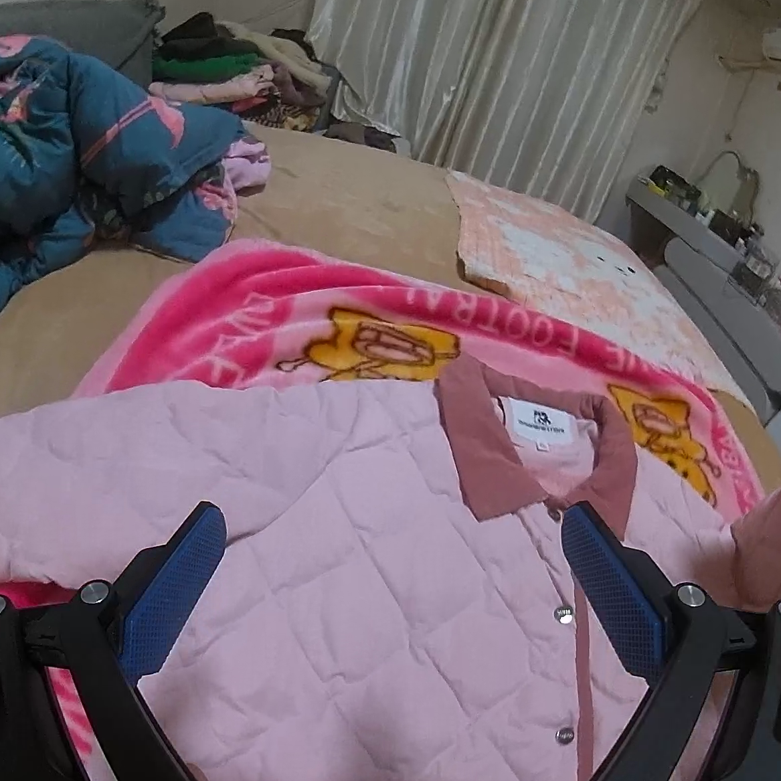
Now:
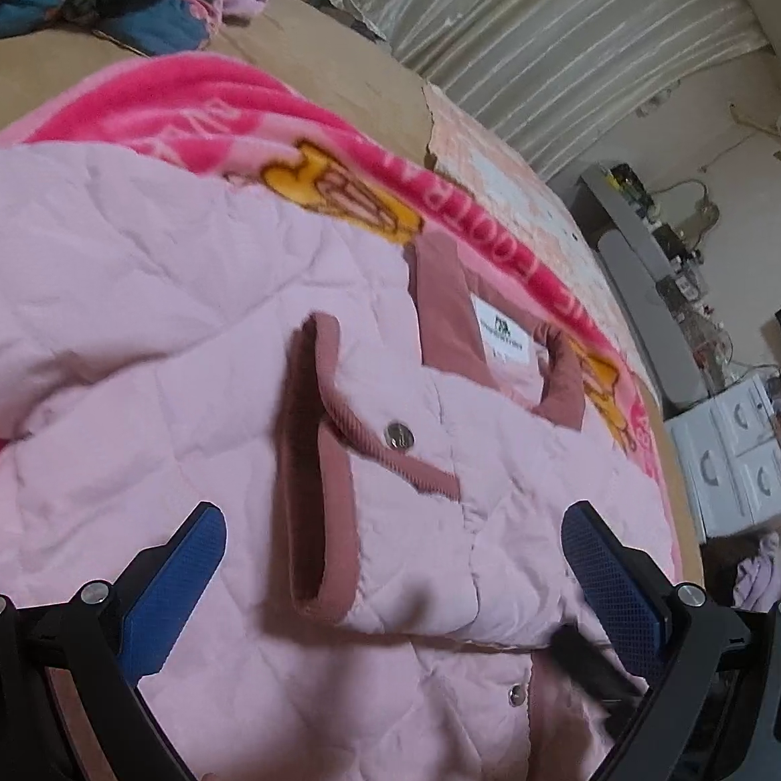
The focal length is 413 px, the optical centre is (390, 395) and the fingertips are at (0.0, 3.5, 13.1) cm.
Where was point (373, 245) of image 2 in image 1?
[404, 392]
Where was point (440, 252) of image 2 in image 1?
[461, 380]
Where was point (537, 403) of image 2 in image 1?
[586, 476]
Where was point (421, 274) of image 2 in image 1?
[447, 406]
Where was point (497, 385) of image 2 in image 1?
[536, 478]
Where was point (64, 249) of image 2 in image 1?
[171, 474]
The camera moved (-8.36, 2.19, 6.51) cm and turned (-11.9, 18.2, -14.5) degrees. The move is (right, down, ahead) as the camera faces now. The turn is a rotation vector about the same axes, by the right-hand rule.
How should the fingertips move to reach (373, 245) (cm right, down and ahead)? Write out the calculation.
Match in image 1: (404, 392)
Lens distortion: small
Without the rotation = (404, 392) rotated by (11.9, -18.2, 14.5) degrees = (281, 290)
Shift in x = 281 - 373 = -92 px
Pixels from centre = 281 - 390 = -109 px
Depth = (focal length · move right - pixels from centre · move ahead) / shift = (413 · (-8.36) - (-109) · 6.51) / (-92) = (-3452.68 - (-709.59)) / (-92) = -2743.09 / (-92) = 29.8 cm
Right of the camera ≈ -1.3 cm
Down from the camera ≈ -11.3 cm
Offset = (right, down, depth) - fingertips = (-1.3, -11.3, 29.8) - (0.0, 3.5, 13.1) = (-1.3, -14.8, 16.7) cm
Would the fingertips close on that exact spot? no
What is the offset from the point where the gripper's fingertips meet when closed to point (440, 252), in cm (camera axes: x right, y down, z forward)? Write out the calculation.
Match in image 1: (461, 380)
Lens distortion: small
Without the rotation = (461, 380) rotated by (11.9, -18.2, 14.5) degrees = (342, 295)
Shift in x = 342 - 440 = -98 px
Pixels from centre = 342 - 390 = -48 px
Depth = (focal length · move right - pixels from centre · move ahead) / shift = (413 · (-8.36) - (-48) · 6.51) / (-98) = (-3452.68 - (-312.48)) / (-98) = -3140.2 / (-98) = 32.0 cm
Right of the camera ≈ 4.0 cm
Down from the camera ≈ -11.6 cm
Offset = (right, down, depth) - fingertips = (4.0, -11.6, 32.0) - (0.0, 3.5, 13.1) = (4.0, -15.1, 18.9) cm
Would the fingertips close on that exact spot? no
